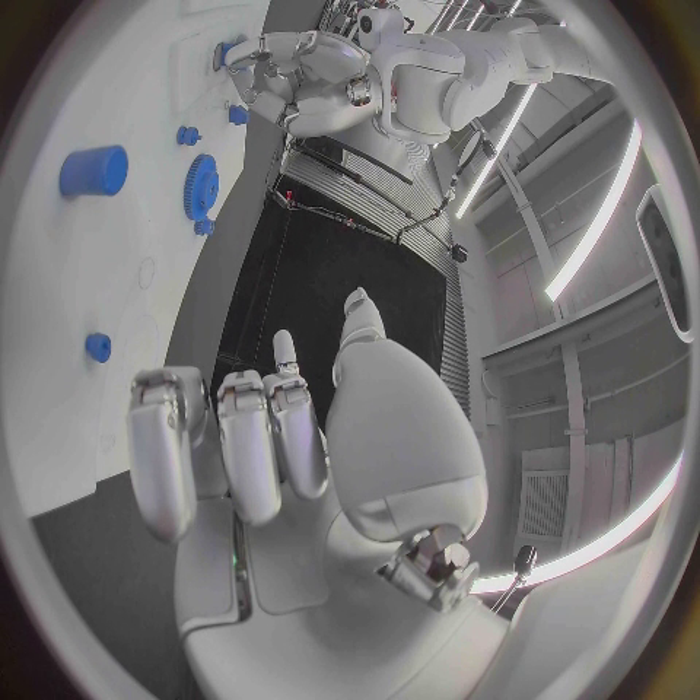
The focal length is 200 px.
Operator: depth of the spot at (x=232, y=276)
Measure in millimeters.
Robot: 452 mm.
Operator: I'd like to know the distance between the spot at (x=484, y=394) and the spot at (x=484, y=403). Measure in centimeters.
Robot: 7.4 cm.
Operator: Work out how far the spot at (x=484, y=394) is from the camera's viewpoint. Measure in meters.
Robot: 1.656 m.
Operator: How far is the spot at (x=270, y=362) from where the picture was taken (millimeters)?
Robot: 841 mm.
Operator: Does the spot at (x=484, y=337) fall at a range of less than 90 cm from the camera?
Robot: No.
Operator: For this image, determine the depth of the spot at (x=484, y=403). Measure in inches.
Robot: 64.0 in.
